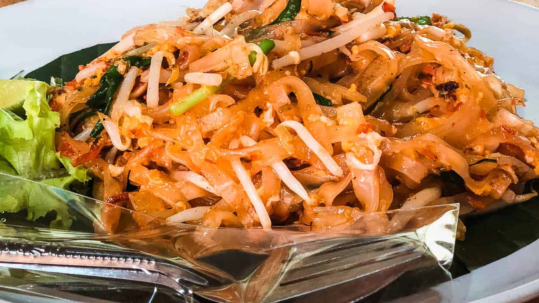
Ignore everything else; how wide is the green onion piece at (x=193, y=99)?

It's about 4 mm across.

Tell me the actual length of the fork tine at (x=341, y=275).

I make the fork tine at (x=341, y=275) about 45 mm.

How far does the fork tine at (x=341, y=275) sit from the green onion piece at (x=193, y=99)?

95 mm or so.

